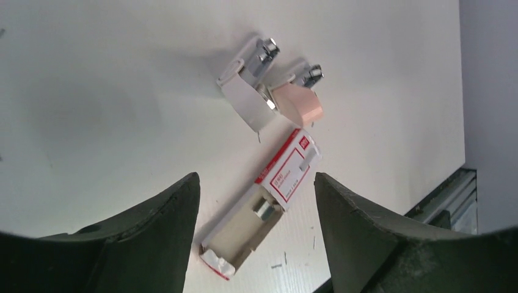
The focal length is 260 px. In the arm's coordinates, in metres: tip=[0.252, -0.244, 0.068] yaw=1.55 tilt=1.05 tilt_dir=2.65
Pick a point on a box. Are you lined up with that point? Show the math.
Box: at (238, 234)
Spot straight below the gripper: (207, 171)
Gap right in the picture ≈ 0.028 m
Gap up in the picture ≈ -0.053 m
Picture right, in the arm's axes = (cos(yaw), sin(yaw)) = (cos(1.55), sin(1.55)) = (0.021, 1.000)
Picture up, in the arm's axes = (-sin(yaw), cos(yaw)) = (-1.000, 0.021)
Move = gap right * picture right + gap up * picture up = 0.028 * (0.021, 1.000) + (-0.053) * (-1.000, 0.021) = (0.054, 0.027) m
Goal = tip + move = (0.252, -0.244) + (0.054, 0.027) = (0.306, -0.217) m
Length of the move = sqrt(0.054^2 + 0.027^2) = 0.060 m
Lined up (within 0.02 m)? 0.060 >= 0.02, so no
